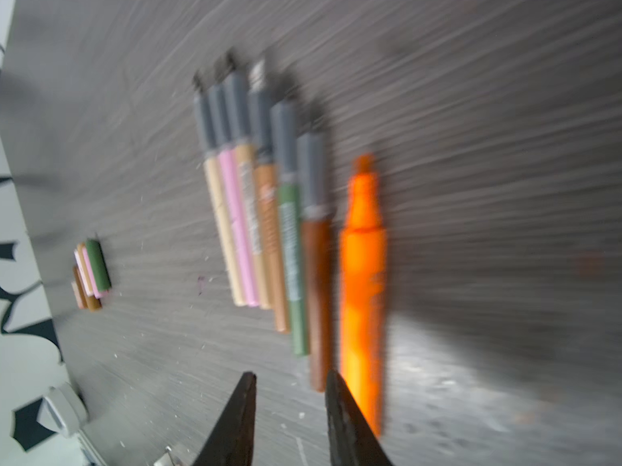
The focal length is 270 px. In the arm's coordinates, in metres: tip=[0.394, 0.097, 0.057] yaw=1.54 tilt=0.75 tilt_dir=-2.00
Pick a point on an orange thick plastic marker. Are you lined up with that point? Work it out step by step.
Orange thick plastic marker: pixel (362, 279)
Spot straight below the gripper: (345, 335)
Error right in the picture: about 0.012 m
Error up in the picture: about 0.031 m
Picture right, in the arm's axes = (cos(yaw), sin(yaw)) = (cos(1.54), sin(1.54)) = (0.031, 1.000)
Picture up, in the arm's axes = (-sin(yaw), cos(yaw)) = (-1.000, 0.031)
Move = error right * picture right + error up * picture up = 0.012 * (0.031, 1.000) + 0.031 * (-1.000, 0.031) = (-0.031, 0.013) m
Goal = tip + move = (0.394, 0.097) + (-0.031, 0.013) = (0.363, 0.110) m
Length of the move = sqrt((-0.031)^2 + 0.013^2) = 0.034 m
Lined up (within 0.02 m)? 0.034 >= 0.02, so no
